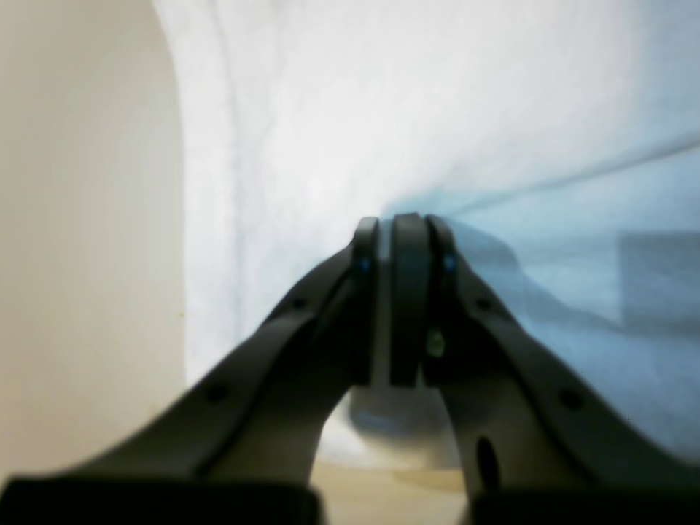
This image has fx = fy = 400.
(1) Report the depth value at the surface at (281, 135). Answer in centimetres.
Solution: ~13.4 cm.
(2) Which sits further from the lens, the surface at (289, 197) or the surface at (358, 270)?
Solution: The surface at (289, 197).
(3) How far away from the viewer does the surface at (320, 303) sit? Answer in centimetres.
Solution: ~8.8 cm.
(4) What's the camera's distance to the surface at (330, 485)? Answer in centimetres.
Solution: ~15.4 cm.
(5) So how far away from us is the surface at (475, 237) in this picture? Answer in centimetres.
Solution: ~12.5 cm.
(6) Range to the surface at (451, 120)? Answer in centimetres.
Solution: ~11.5 cm.
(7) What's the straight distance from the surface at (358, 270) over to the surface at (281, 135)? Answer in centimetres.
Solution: ~6.3 cm.
